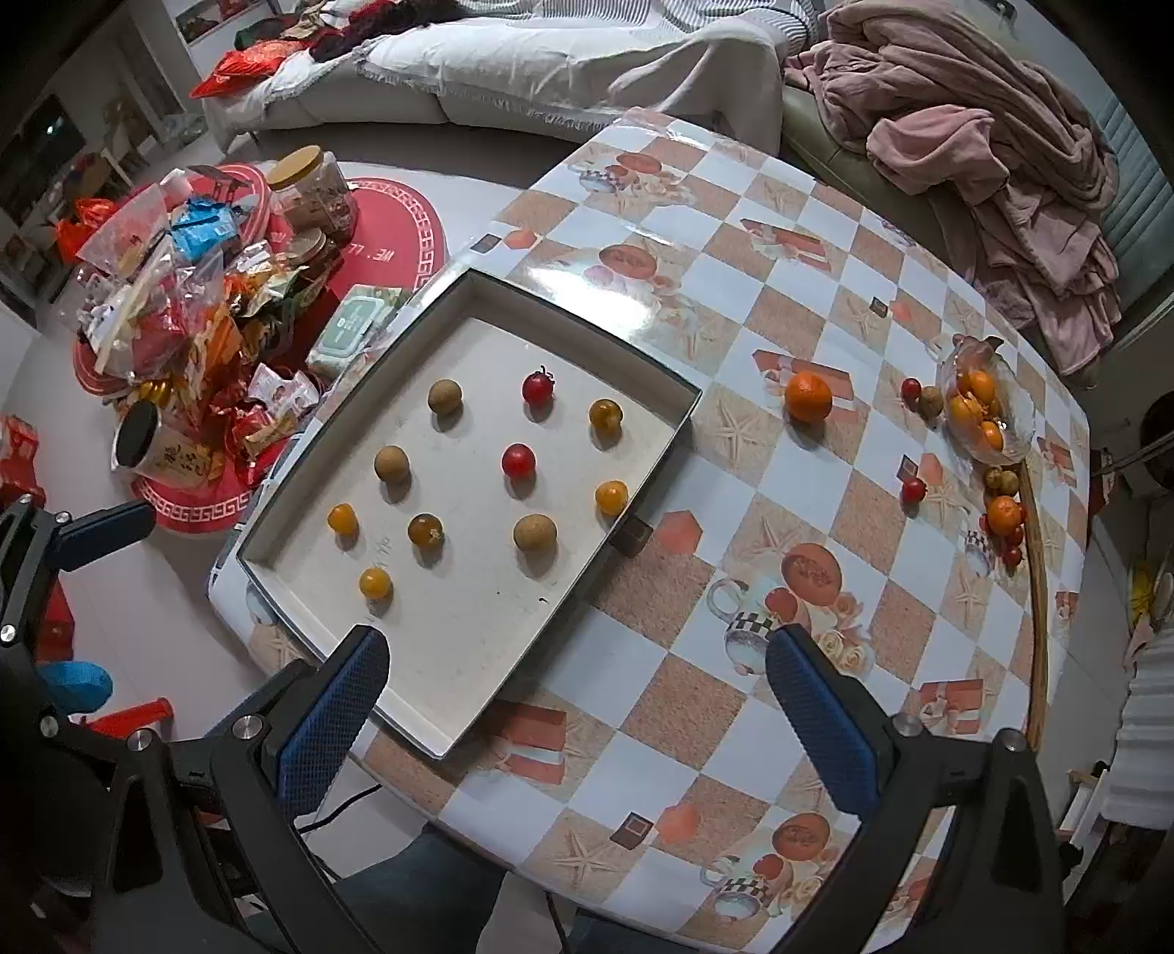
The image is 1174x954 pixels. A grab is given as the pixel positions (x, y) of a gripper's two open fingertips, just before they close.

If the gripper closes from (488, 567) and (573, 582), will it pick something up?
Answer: No

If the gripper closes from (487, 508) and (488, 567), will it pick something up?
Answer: No

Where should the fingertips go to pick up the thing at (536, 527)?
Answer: [[536, 568], [539, 505]]

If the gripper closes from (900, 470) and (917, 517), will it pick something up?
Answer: Yes

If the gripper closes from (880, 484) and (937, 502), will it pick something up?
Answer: Yes

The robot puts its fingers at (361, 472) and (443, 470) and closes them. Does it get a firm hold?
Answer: Yes

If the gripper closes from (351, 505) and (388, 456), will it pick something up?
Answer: No

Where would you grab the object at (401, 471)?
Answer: [[380, 496], [420, 446]]

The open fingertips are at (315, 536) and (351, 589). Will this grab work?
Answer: No

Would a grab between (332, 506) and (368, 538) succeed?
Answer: Yes

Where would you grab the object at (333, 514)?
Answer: [[339, 549], [360, 495]]

